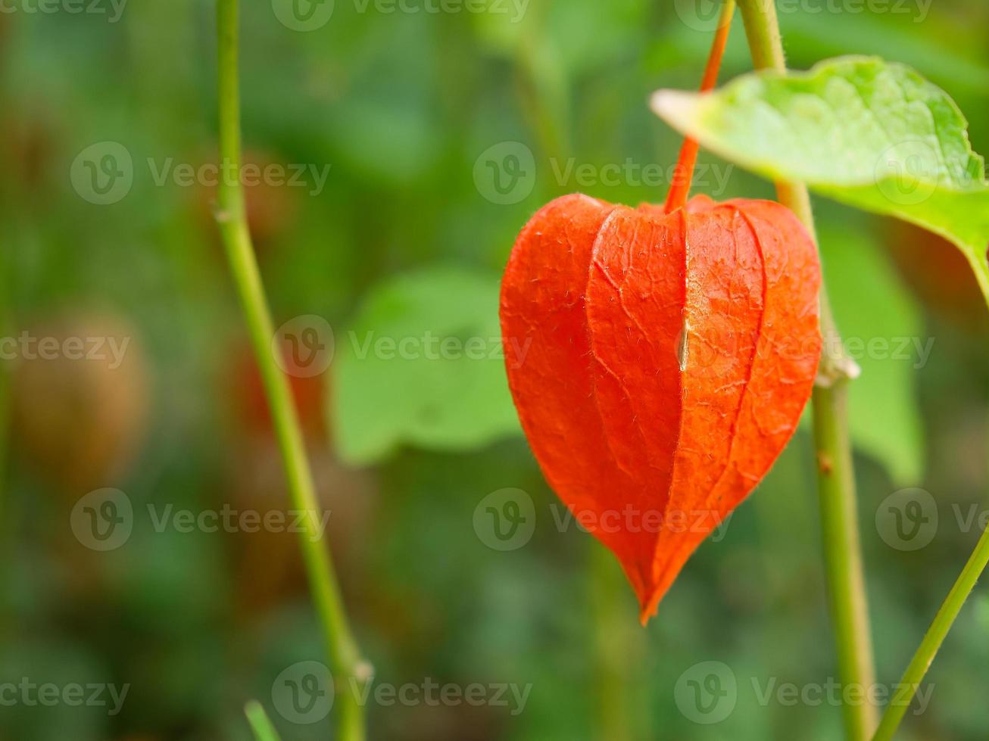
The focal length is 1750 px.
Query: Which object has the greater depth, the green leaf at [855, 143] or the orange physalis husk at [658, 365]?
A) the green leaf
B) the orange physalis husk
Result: B
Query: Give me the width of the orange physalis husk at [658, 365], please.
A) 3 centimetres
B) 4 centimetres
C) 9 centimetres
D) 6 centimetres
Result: B
